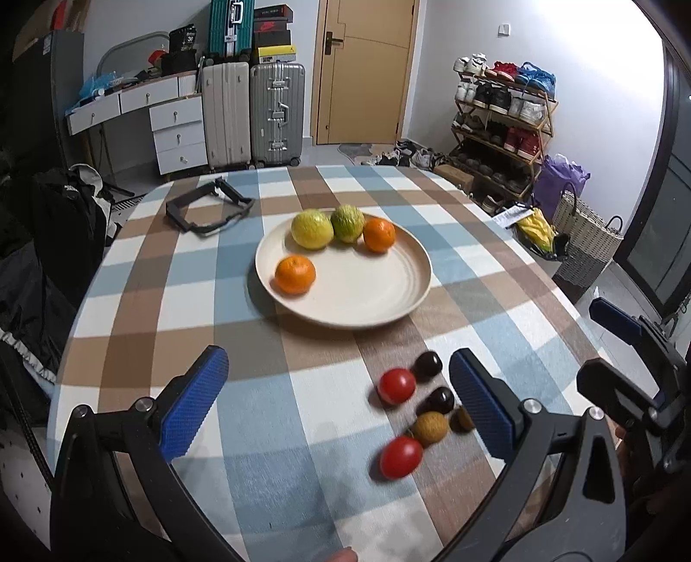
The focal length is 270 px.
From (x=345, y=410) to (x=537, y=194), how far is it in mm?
1505

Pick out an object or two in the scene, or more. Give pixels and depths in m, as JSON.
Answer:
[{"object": "tabletop", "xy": [302, 432], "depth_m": 0.175}]

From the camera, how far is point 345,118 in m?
2.148

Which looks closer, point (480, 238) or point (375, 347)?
point (375, 347)

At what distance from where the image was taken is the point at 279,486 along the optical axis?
13.9 cm

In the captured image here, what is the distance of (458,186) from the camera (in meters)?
1.445

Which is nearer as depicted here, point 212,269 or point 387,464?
point 387,464

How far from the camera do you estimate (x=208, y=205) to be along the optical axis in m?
0.412

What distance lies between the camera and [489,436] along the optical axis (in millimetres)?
64

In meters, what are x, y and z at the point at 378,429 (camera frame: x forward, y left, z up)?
(0.180, -0.032, -0.123)

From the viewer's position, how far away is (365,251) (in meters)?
0.339

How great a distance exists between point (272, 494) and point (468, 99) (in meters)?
1.927

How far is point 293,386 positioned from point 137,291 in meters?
0.226

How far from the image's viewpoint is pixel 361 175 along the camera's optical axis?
550mm

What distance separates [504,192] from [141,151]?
2.635 metres

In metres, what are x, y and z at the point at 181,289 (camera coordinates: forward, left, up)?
(0.268, 0.180, -0.021)

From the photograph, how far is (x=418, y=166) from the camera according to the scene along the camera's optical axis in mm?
1963

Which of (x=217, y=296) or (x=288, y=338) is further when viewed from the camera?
(x=217, y=296)
